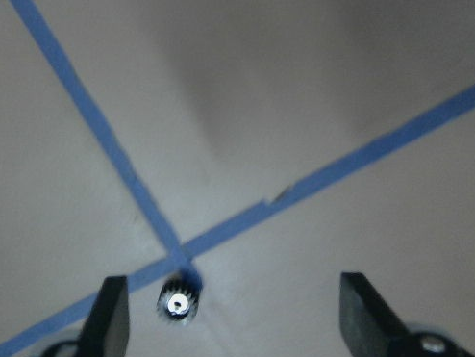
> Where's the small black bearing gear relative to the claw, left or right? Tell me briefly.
Left, no doubt.
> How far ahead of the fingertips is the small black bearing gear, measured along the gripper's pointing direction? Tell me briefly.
7.7cm in the pointing direction.
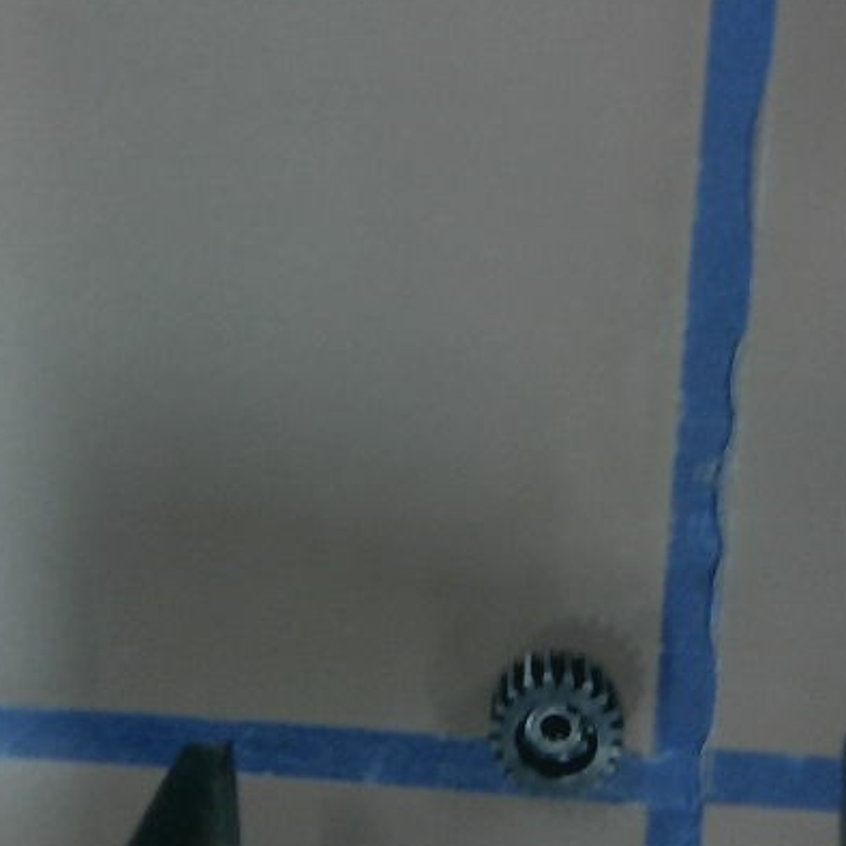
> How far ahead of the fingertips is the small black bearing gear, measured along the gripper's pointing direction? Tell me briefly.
0.6cm in the pointing direction.
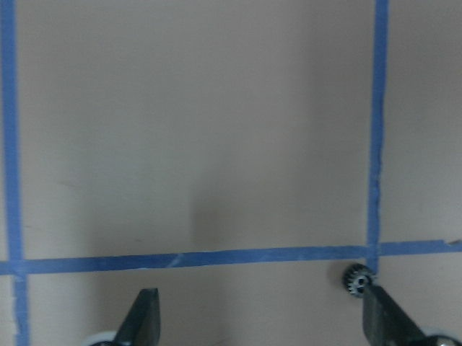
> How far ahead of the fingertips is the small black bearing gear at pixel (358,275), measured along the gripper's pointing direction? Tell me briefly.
7.3cm in the pointing direction.
